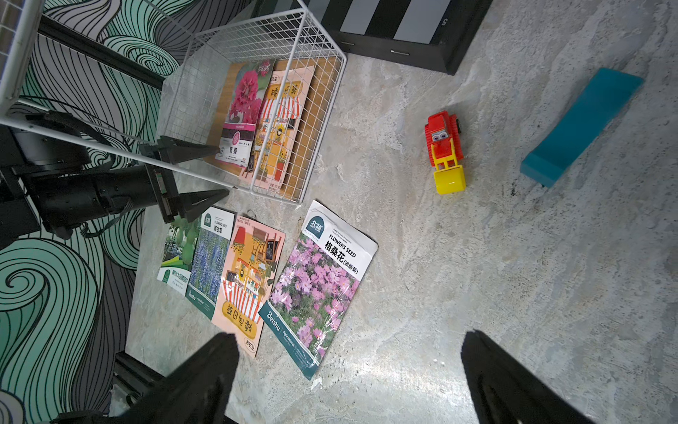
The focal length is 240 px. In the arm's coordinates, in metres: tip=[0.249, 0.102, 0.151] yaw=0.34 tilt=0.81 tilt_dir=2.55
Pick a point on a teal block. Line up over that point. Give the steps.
Teal block: pixel (611, 89)
Spot straight below the gripper: (431, 291)
Offset right in the image: about 0.131 m
Offset up in the image: about 0.140 m
Image right, in the arm's axes = (cos(yaw), sin(yaw)) = (cos(0.34), sin(0.34)) = (0.943, 0.333)
Image up, in the arm's axes = (-sin(yaw), cos(yaw)) = (-0.333, 0.943)
Move = offset right * image right + offset up * image up = 0.131 * (0.943, 0.333) + 0.140 * (-0.333, 0.943) = (0.077, 0.176) m
New position = tip + move = (0.249, 0.102) + (0.077, 0.176) = (0.326, 0.278) m
Distance to move = sqrt(0.077^2 + 0.176^2) = 0.192 m
Lined up before moving (within 0.02 m)? 0.192 >= 0.02, so no
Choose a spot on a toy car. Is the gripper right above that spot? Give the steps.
Toy car: pixel (443, 143)
Spot straight below the gripper: (431, 291)
Offset right in the image: about 0.022 m
Offset up in the image: about 0.127 m
Image right, in the arm's axes = (cos(yaw), sin(yaw)) = (cos(0.34), sin(0.34)) = (0.943, 0.333)
Image up, in the arm's axes = (-sin(yaw), cos(yaw)) = (-0.333, 0.943)
Move = offset right * image right + offset up * image up = 0.022 * (0.943, 0.333) + 0.127 * (-0.333, 0.943) = (-0.022, 0.127) m
New position = tip + move = (0.249, 0.102) + (-0.022, 0.127) = (0.227, 0.229) m
Distance to move = sqrt((-0.022)^2 + 0.127^2) = 0.129 m
Lined up (within 0.02 m)? 0.129 >= 0.02, so no
